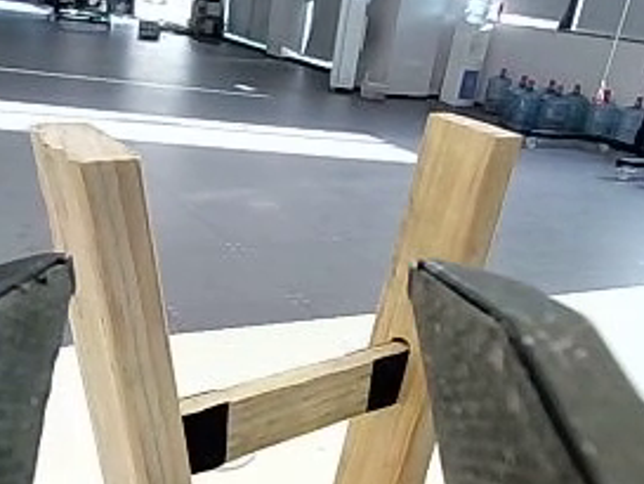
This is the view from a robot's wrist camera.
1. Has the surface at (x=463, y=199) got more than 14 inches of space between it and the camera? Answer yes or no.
no
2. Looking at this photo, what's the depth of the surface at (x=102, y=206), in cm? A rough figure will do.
18 centimetres
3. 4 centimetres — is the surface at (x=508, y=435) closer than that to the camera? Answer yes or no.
no
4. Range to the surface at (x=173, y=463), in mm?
220 millimetres
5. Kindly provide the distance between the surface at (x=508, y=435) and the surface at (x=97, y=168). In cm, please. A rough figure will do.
13 centimetres
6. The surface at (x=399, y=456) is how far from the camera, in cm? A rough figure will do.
30 centimetres
